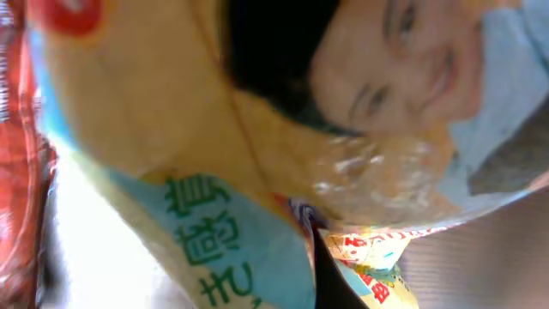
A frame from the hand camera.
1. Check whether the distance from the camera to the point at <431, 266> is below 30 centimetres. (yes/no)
yes
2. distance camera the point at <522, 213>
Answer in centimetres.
Looks like 16 centimetres.
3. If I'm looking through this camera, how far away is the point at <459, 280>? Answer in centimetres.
Close to 17 centimetres.
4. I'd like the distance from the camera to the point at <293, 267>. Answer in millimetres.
Approximately 58 millimetres.
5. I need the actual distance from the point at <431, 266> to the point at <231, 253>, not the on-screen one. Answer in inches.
Close to 6 inches.
